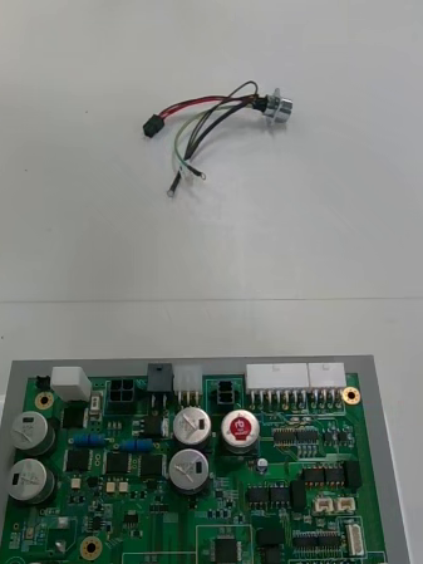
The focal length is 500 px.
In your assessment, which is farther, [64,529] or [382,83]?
[382,83]

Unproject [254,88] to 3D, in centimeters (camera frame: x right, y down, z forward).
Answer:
(5.2, -23.6, 62.3)

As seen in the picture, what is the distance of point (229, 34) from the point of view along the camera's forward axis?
2.260 feet

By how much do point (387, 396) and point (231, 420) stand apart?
0.216 metres

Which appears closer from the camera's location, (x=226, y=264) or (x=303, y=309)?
(x=303, y=309)

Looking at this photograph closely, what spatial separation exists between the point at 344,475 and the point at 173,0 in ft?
2.360

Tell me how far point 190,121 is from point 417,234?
284 mm

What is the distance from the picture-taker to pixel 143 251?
481mm

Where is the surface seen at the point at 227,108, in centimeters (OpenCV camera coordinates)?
(1.9, -20.4, 60.1)

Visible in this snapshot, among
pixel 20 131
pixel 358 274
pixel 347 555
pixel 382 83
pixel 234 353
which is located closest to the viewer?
pixel 347 555

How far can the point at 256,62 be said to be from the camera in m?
0.655

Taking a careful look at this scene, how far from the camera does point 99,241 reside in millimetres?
488

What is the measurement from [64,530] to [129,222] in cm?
33.2

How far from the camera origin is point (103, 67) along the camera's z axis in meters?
0.648

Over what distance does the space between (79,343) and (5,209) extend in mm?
183

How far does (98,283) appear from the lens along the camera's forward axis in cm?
46.0

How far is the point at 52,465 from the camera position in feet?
0.769

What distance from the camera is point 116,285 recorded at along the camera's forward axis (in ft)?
1.503

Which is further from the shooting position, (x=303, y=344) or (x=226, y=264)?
(x=226, y=264)

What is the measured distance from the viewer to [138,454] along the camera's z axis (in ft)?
0.775

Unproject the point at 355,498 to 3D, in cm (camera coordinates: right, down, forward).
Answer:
(6.8, 10.2, 22.3)

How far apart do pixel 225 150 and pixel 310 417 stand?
38.4 cm

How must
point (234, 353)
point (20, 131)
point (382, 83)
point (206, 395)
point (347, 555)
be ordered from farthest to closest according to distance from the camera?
point (382, 83) → point (20, 131) → point (234, 353) → point (206, 395) → point (347, 555)
